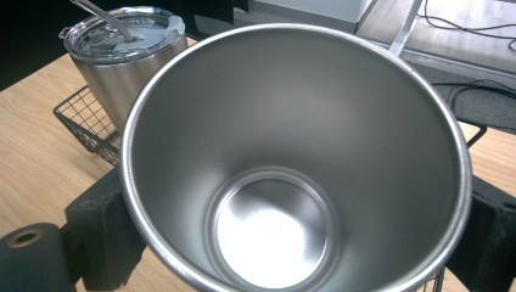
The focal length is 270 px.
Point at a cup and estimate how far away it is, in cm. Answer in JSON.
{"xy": [292, 164], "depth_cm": 11.9}
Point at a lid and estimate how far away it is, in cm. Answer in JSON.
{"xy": [155, 32], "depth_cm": 20.8}
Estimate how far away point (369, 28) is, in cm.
167.6
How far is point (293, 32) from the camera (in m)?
0.087
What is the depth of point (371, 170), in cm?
9.3
